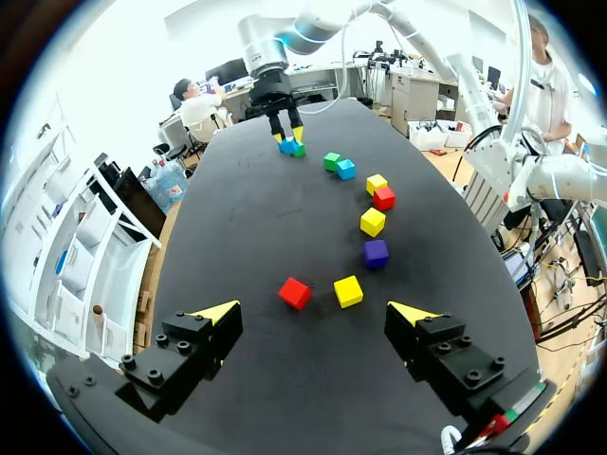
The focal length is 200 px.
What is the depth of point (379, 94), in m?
2.122
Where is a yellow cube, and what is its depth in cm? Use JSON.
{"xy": [348, 291], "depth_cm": 24.6}
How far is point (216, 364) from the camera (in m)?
0.068
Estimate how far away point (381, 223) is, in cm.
31.1
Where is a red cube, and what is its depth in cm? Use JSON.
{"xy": [294, 293], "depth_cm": 25.5}
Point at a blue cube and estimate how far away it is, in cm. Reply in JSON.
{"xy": [376, 248], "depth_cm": 27.6}
